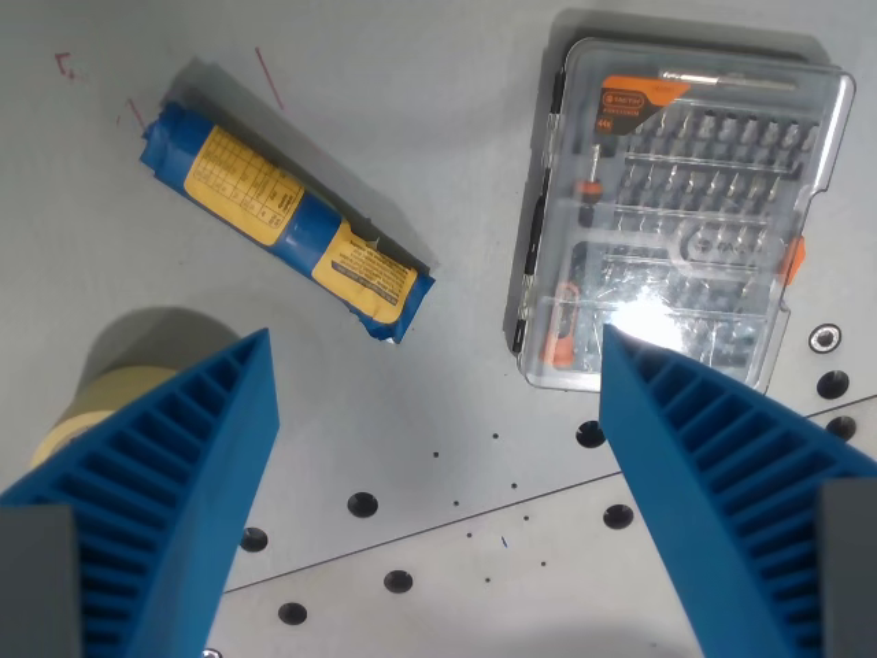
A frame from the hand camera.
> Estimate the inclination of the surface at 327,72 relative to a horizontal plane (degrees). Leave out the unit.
0
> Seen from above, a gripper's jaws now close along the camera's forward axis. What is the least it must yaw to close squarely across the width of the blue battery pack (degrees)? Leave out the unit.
40
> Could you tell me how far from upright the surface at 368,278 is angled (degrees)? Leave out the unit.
80
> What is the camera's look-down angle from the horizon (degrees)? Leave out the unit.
66
